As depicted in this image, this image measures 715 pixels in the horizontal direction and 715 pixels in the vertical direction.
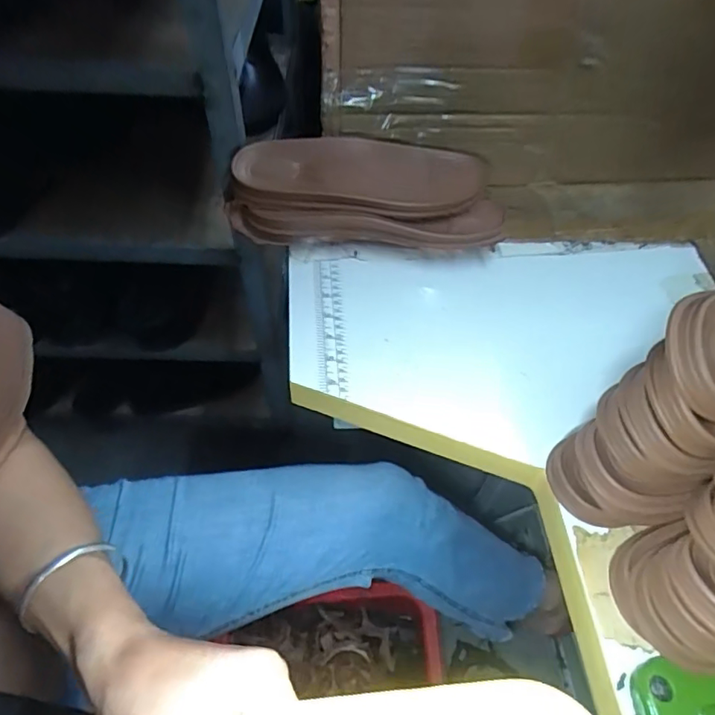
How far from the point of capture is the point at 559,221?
2.044ft

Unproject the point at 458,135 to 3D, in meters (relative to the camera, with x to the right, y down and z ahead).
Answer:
(0.115, -0.254, 0.606)

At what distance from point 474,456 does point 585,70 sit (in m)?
0.44

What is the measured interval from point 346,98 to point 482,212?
0.655 ft

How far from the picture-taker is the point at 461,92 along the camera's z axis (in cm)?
58.0

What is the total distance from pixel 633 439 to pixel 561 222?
0.36m

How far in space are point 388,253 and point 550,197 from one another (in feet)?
0.73

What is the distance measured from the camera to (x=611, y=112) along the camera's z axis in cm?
62.0

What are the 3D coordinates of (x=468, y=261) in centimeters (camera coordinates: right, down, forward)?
(11.8, -10.2, 56.5)

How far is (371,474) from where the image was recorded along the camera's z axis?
0.56 meters

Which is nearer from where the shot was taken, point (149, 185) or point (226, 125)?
point (226, 125)

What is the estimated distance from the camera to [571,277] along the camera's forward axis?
23.54 inches

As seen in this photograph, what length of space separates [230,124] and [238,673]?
1.785ft

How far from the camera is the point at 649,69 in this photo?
584mm

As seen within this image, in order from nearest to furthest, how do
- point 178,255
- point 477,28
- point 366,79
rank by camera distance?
1. point 477,28
2. point 366,79
3. point 178,255

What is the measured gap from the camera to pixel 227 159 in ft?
1.97

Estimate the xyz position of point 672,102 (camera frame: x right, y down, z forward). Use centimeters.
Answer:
(36.1, -29.2, 60.8)

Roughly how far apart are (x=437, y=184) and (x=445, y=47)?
14.4 centimetres

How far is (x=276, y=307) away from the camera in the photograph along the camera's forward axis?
84.7 centimetres

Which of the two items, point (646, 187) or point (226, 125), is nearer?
point (226, 125)

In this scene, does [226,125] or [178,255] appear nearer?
[226,125]

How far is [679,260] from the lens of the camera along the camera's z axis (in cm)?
59.1

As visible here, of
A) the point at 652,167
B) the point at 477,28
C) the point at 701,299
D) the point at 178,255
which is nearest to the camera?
the point at 701,299
